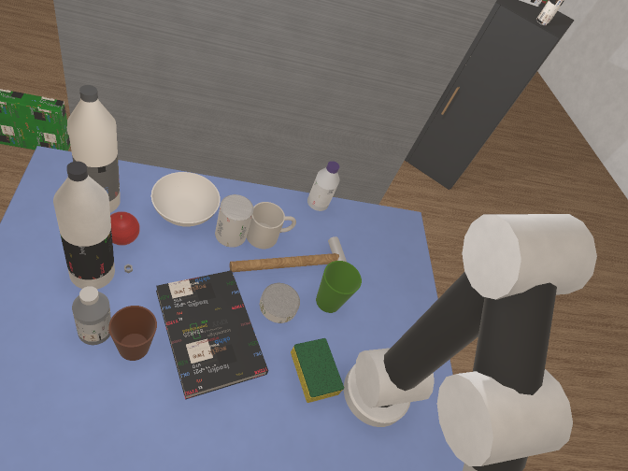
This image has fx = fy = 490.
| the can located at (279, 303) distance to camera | 41.2 inches |
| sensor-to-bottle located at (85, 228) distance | 32.7 inches |
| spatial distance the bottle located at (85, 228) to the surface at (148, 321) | 8.2 inches |
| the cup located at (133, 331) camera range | 37.3 inches |
